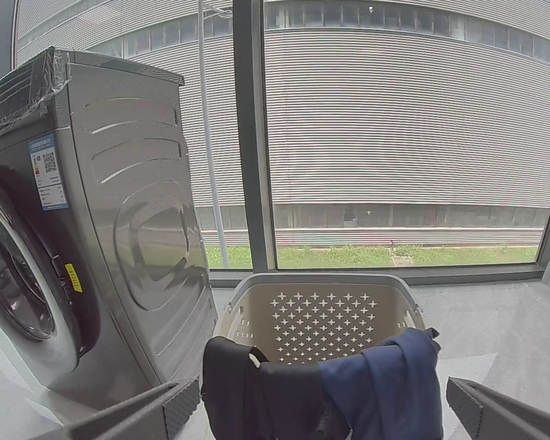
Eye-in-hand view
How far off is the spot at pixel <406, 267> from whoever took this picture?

around 1159 mm

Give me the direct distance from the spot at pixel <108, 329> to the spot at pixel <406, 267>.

around 1187 mm

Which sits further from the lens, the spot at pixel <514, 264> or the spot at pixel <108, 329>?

the spot at pixel <514, 264>

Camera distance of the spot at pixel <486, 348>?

around 665 mm

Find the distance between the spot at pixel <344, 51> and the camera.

around 914 mm

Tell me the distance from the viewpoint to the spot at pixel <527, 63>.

around 762 mm

